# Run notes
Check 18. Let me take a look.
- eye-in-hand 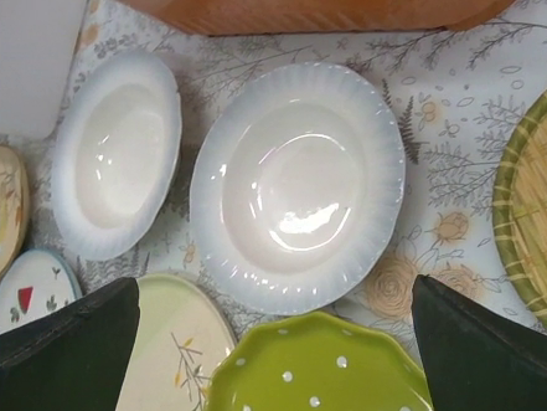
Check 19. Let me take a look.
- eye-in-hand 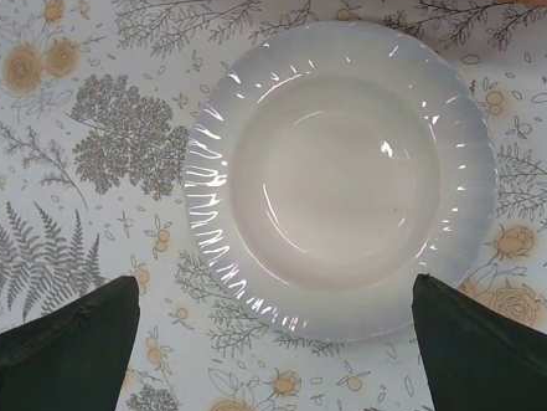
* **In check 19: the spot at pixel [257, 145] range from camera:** 31 centimetres
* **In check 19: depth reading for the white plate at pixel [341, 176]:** 30 centimetres
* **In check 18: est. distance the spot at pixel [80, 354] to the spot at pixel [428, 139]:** 28 centimetres
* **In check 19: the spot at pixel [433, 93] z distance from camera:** 26 centimetres
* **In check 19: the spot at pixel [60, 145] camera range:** 39 centimetres
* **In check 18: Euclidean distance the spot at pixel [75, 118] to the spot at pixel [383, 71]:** 34 centimetres
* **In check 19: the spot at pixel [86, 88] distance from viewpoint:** 38 centimetres
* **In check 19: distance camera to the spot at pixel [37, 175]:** 40 centimetres
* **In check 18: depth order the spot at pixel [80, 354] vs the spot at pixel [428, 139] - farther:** The spot at pixel [428, 139]
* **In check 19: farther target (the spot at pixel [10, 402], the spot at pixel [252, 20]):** The spot at pixel [252, 20]
